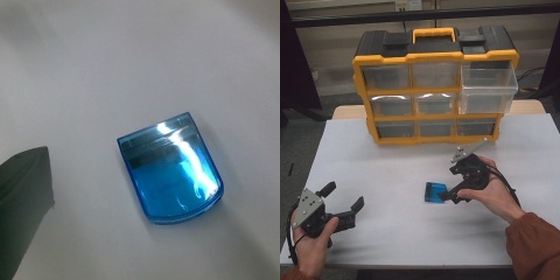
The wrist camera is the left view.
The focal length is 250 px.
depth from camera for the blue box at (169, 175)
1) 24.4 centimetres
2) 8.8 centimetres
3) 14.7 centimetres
3)
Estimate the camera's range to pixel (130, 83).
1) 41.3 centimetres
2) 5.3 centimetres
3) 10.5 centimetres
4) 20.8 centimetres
4)
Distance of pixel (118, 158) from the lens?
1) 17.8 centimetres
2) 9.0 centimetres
1)
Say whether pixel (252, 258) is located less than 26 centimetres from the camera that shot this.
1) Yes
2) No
1)
